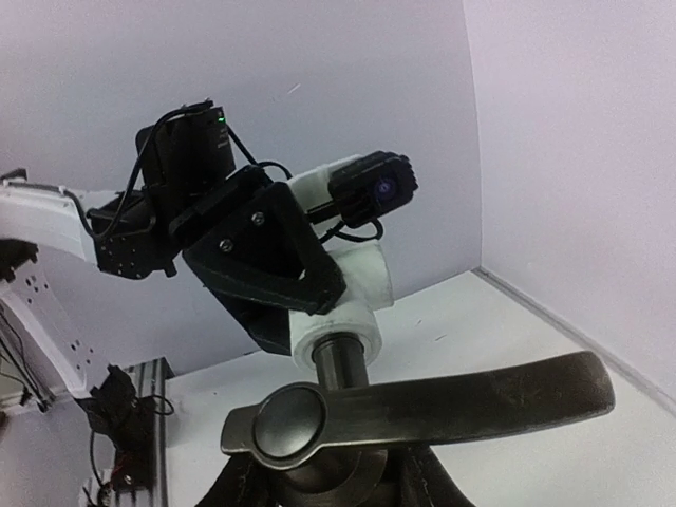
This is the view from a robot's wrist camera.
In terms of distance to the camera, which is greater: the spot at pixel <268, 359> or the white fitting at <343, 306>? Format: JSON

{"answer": "spot at pixel <268, 359>"}

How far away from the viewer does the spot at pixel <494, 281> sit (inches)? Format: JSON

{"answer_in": 30.0}

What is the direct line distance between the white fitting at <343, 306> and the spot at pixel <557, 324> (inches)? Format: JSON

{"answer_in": 24.5}

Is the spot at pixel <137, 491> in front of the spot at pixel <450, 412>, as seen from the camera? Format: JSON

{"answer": false}

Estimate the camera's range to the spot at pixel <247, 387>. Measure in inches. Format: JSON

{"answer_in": 24.0}

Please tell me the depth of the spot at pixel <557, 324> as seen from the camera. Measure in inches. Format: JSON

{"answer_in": 23.1}

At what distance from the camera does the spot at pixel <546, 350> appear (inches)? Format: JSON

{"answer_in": 21.2}

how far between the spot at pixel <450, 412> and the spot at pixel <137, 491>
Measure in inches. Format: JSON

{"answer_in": 21.9}

